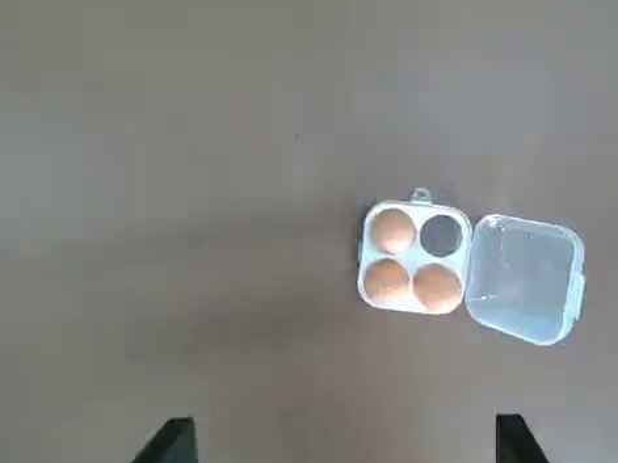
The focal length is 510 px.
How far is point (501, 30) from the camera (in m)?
0.47
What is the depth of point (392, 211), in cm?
46.4
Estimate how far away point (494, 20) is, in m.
0.47
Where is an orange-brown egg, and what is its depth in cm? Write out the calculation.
Location: (386, 277)
Endpoints: (365, 287), (406, 274)
Size in pixels = sqrt((406 - 365)**2 + (287 - 274)**2) = 43 px
True size ~ 4.0 cm
Depth = focal length * true size / size in pixels = 510 * 4.0 / 43 = 47.4 cm
